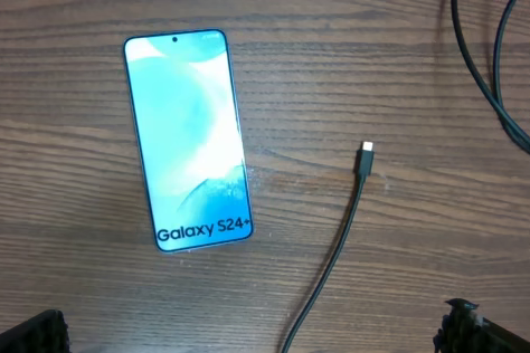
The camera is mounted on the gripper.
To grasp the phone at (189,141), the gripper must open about 7.4 centimetres.
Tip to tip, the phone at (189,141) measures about 15.5 centimetres.
